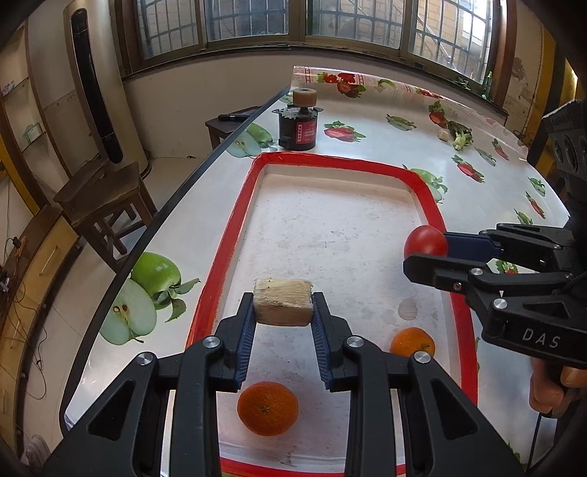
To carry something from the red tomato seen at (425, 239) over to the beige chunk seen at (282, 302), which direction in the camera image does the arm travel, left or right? left
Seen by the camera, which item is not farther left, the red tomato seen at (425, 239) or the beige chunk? the red tomato
